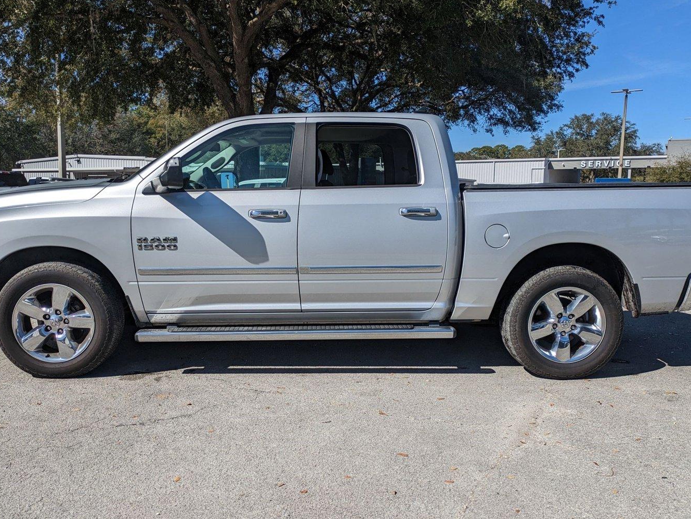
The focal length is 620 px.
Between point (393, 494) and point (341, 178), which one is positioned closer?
point (393, 494)

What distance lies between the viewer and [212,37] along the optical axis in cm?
1529

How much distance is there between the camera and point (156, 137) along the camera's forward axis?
2058 inches

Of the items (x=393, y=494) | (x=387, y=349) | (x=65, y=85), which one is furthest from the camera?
(x=65, y=85)

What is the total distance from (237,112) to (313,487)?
41.8ft

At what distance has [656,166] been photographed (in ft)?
103

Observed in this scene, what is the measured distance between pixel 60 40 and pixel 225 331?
10702 mm

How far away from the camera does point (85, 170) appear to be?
3256cm

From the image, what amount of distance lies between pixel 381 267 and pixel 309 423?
133 centimetres

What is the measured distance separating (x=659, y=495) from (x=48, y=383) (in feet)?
13.4

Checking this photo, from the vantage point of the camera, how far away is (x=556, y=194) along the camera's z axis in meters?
4.71

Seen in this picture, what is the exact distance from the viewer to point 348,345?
568 centimetres

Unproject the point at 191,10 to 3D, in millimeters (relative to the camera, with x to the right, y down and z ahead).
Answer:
(-3212, -5183, 12814)

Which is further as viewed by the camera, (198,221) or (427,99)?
(427,99)

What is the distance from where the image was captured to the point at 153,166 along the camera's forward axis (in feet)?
15.4

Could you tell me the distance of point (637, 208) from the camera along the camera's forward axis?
4.69 metres

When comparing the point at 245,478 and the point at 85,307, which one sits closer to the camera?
the point at 245,478

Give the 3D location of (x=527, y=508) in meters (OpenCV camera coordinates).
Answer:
(0.87, 1.19, 2.96)

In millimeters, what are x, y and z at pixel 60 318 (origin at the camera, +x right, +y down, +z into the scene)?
(-2142, 439, 4551)

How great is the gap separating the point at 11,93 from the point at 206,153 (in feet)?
37.9

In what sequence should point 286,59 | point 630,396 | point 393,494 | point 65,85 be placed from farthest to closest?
point 286,59 > point 65,85 > point 630,396 > point 393,494

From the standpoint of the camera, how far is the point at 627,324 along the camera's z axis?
6844mm

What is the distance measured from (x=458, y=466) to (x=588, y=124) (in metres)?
79.9
